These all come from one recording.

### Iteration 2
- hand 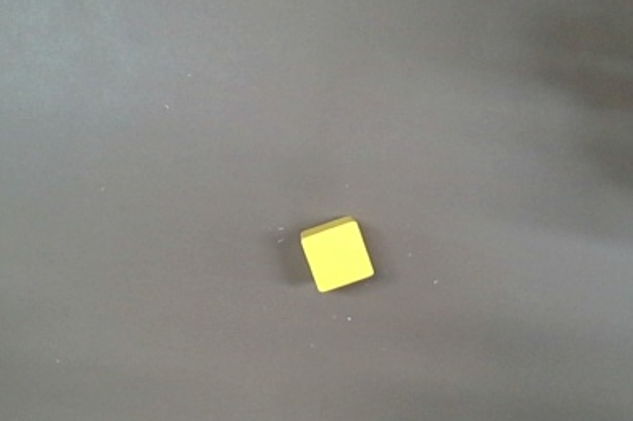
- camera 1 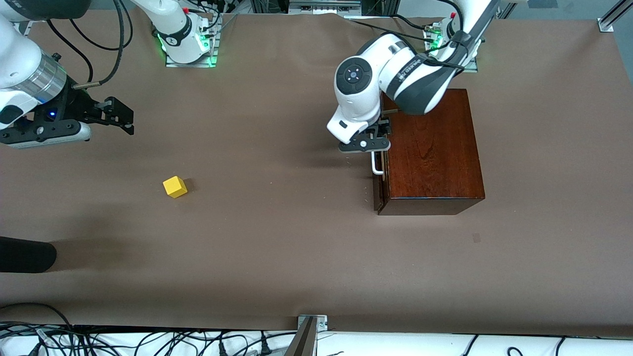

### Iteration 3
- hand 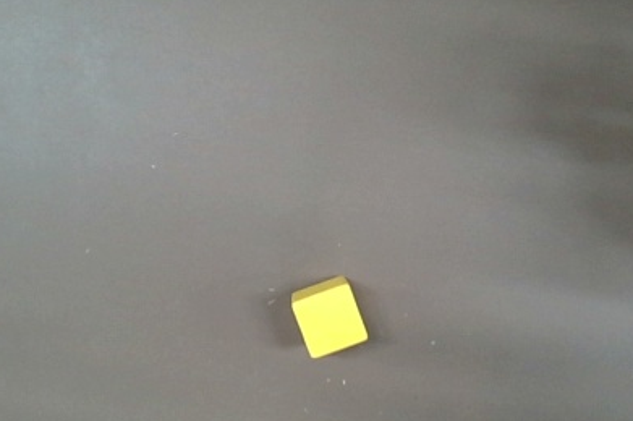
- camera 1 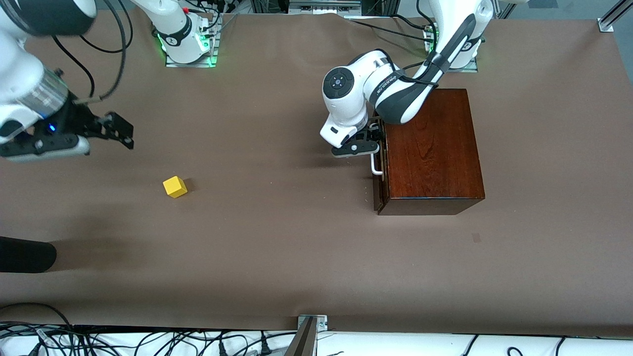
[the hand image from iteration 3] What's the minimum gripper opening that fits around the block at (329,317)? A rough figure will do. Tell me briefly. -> About 5 centimeters, judging by the image.
